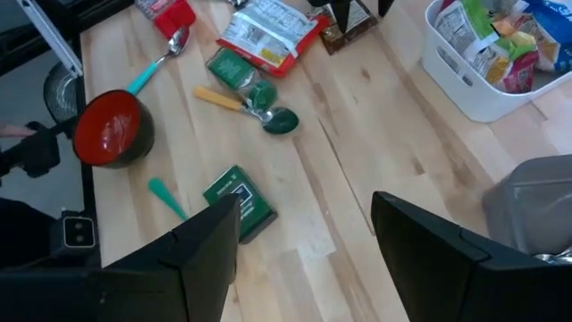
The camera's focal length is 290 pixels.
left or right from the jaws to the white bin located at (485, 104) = right
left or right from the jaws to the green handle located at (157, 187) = left
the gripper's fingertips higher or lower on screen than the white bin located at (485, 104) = lower
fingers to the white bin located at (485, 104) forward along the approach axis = 20.5 cm
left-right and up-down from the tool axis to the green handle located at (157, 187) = left: 19.4 cm and down: 13.1 cm
